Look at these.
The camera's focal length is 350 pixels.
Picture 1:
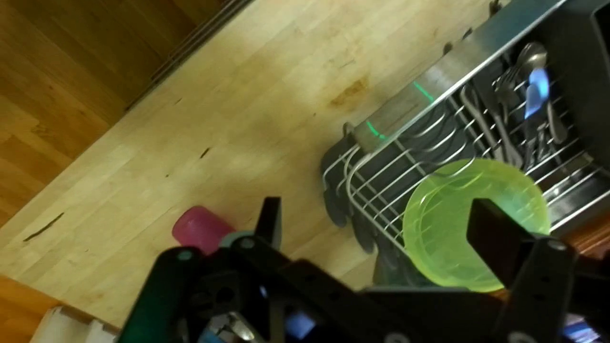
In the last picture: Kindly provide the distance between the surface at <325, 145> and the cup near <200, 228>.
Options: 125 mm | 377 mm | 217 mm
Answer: 217 mm
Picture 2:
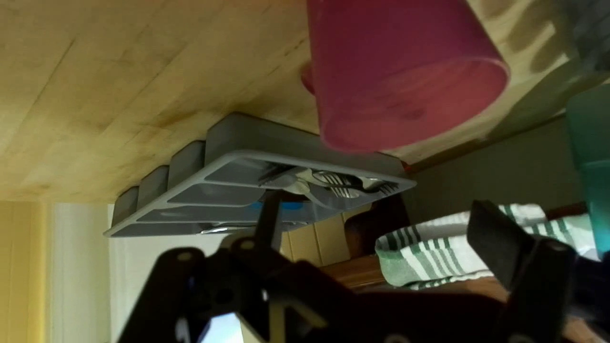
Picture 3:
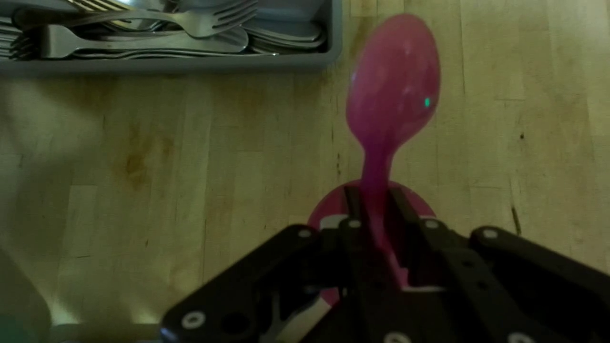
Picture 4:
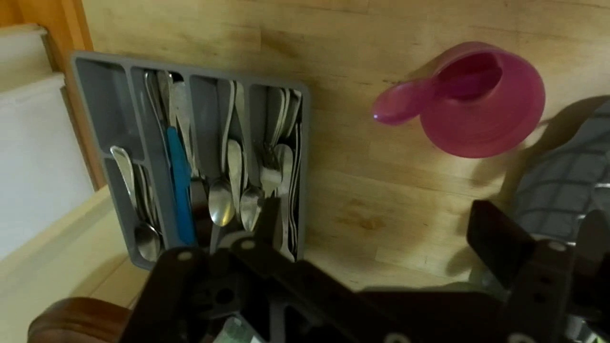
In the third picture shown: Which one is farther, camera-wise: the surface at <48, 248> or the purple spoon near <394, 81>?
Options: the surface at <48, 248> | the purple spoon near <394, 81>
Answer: the surface at <48, 248>
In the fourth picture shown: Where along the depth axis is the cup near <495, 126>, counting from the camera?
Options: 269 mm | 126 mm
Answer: 269 mm
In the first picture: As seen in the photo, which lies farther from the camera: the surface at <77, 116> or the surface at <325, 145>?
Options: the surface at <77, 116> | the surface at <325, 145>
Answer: the surface at <77, 116>
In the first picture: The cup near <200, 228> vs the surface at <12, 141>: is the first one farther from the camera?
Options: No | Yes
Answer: No
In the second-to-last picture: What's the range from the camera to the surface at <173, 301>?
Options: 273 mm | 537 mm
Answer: 273 mm
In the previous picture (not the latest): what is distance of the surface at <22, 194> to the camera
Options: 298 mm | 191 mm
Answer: 298 mm
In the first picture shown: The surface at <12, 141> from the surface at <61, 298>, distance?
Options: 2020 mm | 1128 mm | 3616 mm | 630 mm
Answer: 1128 mm
